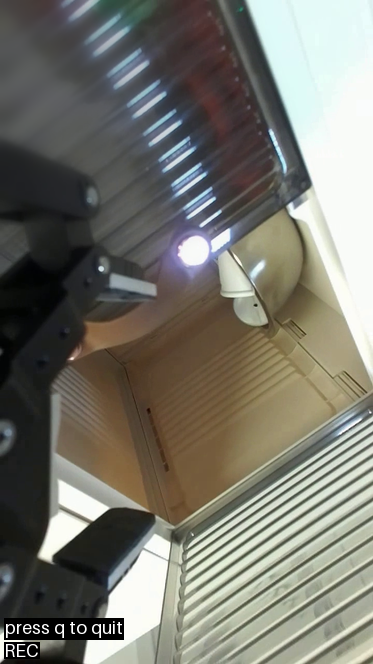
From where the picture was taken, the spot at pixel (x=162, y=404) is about 487 mm away.
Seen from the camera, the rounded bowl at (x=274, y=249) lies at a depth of 333 mm.
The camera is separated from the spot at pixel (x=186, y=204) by 175 mm.
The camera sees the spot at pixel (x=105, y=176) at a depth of 159 mm.
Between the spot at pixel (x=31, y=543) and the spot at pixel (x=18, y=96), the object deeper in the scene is the spot at pixel (x=18, y=96).
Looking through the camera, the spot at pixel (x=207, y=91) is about 155 mm away.
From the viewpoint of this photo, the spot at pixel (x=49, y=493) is 96 mm away.
